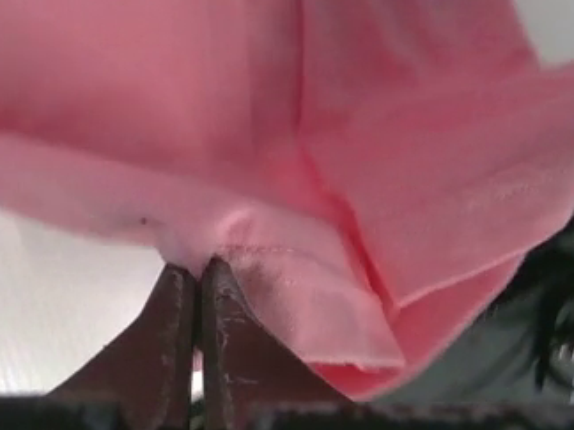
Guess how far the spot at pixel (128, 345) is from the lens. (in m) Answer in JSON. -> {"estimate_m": 0.095}
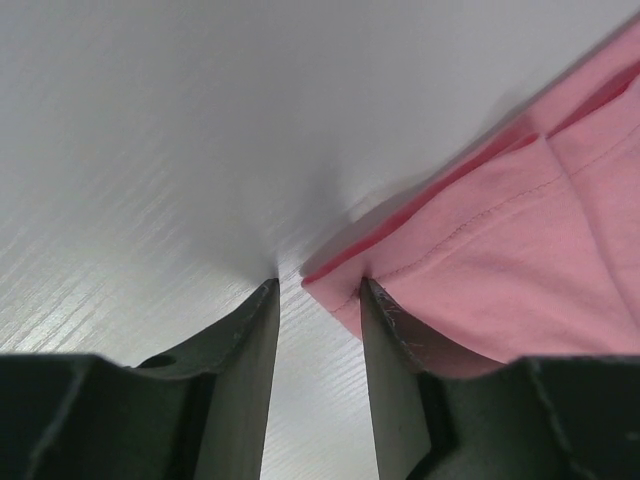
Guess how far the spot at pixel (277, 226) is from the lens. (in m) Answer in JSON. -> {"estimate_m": 0.136}
